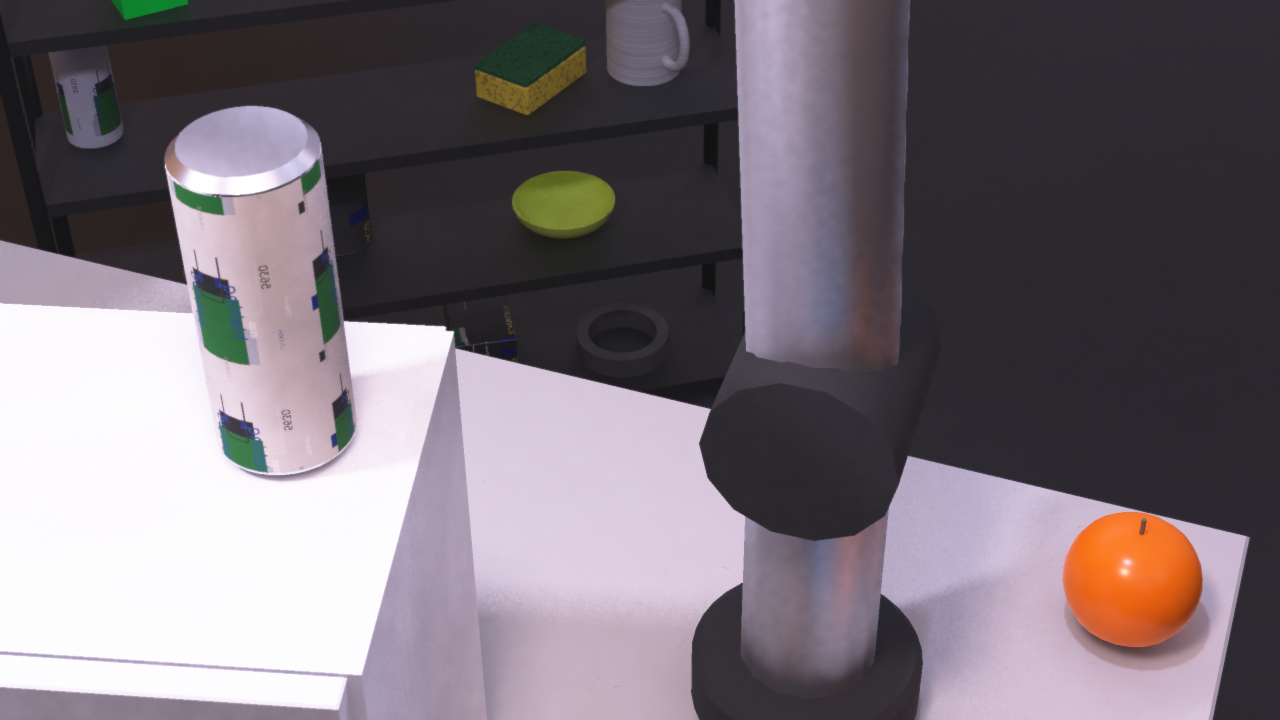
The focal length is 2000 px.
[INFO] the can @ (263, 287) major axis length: 14 cm.
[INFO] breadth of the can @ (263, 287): 5 cm.
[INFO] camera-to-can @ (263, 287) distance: 69 cm.
